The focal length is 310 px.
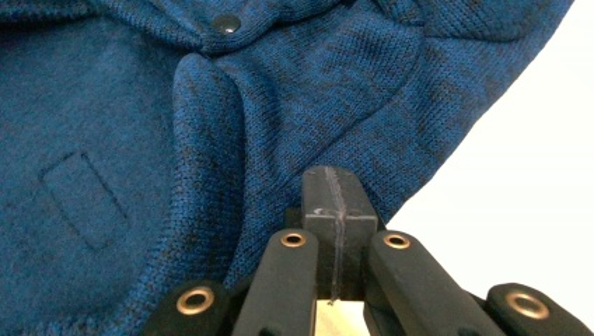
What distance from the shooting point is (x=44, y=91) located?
0.450 feet

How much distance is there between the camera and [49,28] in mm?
155

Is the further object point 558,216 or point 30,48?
point 30,48

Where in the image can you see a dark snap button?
[226, 23]

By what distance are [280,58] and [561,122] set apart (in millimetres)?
122

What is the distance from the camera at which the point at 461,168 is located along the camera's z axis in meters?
0.110

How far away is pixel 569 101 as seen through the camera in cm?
13.0

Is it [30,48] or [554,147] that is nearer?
[554,147]

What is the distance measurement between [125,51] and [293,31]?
82 millimetres

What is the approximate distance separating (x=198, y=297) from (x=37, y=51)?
0.535ft

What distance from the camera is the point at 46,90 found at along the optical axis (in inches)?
5.42

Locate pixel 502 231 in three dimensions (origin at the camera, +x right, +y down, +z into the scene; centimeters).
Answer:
(7.9, 2.5, 11.6)

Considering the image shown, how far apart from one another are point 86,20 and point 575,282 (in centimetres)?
24.2

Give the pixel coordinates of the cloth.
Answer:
(105,105)

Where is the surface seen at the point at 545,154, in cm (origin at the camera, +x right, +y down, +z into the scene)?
(10.2, -0.5, 12.4)

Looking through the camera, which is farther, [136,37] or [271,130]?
[136,37]

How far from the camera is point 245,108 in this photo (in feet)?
0.386

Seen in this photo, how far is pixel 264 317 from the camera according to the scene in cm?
5.1

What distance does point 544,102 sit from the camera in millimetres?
131
